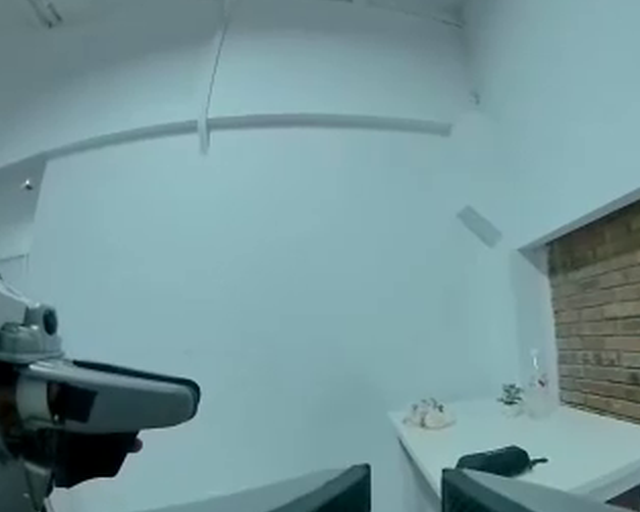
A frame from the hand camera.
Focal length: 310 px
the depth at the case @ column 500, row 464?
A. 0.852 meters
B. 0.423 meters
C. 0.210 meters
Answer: B.
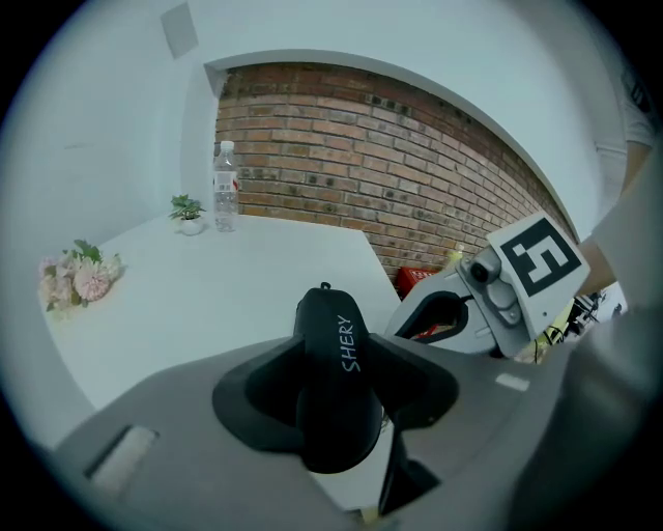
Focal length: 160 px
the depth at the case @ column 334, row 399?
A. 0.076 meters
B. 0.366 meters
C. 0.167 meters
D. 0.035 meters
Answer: A.
